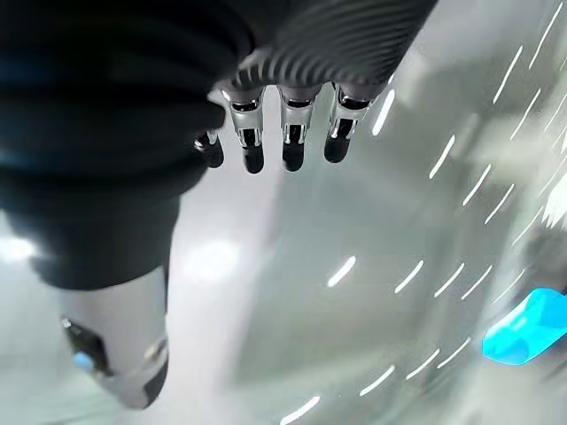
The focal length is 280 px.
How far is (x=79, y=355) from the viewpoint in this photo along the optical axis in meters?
0.08

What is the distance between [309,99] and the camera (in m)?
0.13

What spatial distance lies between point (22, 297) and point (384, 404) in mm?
368

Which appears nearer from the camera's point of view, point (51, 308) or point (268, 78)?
point (268, 78)

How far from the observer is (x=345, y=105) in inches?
5.13

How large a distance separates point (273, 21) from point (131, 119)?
3.9 cm

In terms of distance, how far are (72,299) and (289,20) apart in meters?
0.08

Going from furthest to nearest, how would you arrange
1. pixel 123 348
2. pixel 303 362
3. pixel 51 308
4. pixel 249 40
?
pixel 303 362 → pixel 51 308 → pixel 123 348 → pixel 249 40

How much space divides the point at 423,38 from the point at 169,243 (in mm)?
397

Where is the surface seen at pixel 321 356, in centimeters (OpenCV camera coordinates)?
(5.6, 14.2, 30.5)

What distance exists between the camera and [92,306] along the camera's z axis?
0.214 ft

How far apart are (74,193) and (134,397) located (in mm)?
84

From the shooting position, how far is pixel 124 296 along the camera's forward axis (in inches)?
2.61

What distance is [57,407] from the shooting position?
209 mm

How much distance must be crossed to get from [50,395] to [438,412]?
1.326ft

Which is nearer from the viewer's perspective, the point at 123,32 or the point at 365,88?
the point at 123,32

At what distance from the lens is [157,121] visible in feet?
0.17

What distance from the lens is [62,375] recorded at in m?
0.21

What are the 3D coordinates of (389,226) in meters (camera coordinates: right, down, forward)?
(0.137, 0.000, 0.318)

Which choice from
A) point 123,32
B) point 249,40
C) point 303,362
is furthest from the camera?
point 303,362

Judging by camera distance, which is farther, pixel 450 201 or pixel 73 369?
pixel 450 201

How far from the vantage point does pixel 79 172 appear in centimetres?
4.9

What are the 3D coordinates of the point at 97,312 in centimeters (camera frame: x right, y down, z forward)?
(-4.1, 2.1, 6.7)
